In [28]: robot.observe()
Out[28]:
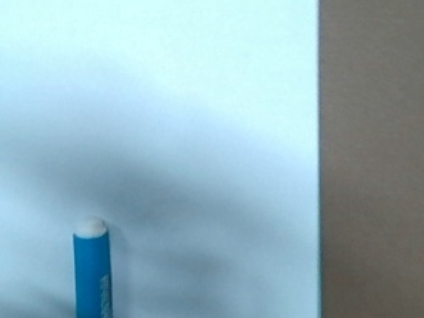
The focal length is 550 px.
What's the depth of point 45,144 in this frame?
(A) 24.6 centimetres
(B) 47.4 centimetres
(A)

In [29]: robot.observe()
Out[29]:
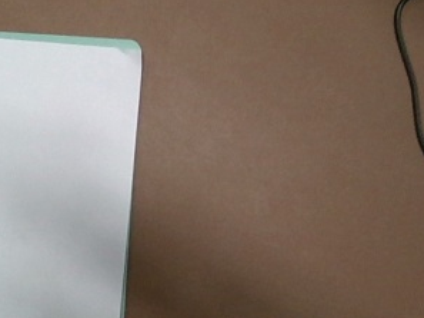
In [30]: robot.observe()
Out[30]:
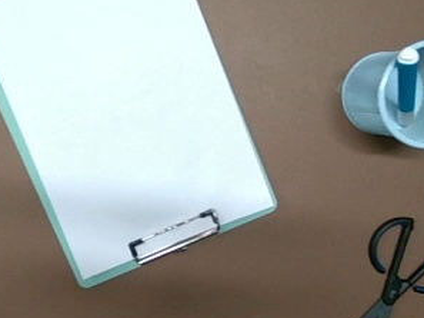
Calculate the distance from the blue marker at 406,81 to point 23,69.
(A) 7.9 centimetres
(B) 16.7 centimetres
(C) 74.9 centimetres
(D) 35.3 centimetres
(D)

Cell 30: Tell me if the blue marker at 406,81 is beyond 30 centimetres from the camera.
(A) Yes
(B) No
(A)

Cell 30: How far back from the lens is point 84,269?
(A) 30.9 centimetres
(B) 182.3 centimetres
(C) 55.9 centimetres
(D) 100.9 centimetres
(C)

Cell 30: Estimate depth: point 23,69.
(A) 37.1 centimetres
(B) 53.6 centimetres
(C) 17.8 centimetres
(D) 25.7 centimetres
(B)

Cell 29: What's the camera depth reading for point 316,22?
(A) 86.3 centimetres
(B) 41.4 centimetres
(B)

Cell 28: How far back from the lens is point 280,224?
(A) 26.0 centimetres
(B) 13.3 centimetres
(A)

